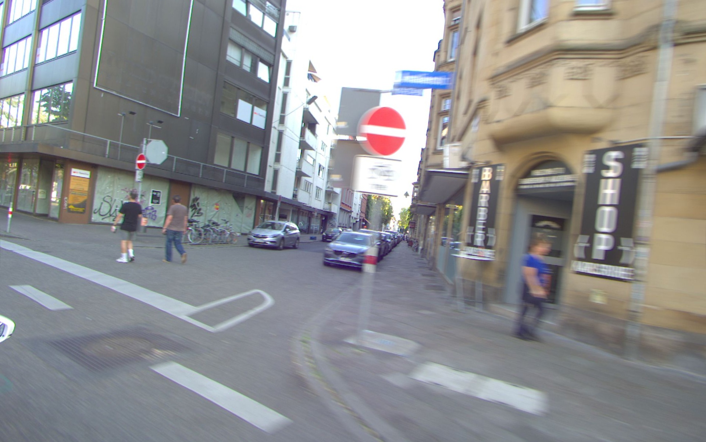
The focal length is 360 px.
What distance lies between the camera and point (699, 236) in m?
4.95

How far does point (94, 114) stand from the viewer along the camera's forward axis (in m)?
16.6

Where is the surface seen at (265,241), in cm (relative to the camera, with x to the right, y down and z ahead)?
(-440, 50, 1786)

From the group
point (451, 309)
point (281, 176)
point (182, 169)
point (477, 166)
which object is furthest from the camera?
point (281, 176)

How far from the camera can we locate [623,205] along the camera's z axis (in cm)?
550

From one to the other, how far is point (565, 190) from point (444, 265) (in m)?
6.13

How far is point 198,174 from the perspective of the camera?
21.1 metres

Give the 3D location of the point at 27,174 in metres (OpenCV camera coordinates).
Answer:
(-16.80, -2.78, 18.66)

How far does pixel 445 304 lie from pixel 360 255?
18.8ft

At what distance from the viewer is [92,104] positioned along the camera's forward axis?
54.1 feet

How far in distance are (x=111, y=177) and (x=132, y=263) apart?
439 inches

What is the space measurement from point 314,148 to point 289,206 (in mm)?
8012

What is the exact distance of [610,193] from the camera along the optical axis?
572 cm

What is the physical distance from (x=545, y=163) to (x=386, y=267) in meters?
9.69

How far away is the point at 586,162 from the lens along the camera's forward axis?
20.1 feet

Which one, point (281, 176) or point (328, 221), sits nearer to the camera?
point (281, 176)

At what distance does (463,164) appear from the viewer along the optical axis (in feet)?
30.5

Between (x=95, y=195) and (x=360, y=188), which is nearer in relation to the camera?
(x=360, y=188)

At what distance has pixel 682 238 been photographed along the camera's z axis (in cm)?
505

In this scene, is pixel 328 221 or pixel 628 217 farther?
pixel 328 221

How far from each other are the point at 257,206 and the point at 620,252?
22777 mm

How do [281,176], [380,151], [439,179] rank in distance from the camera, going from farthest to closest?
[281,176]
[439,179]
[380,151]

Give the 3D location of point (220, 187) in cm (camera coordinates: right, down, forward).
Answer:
(-807, -250, 2184)
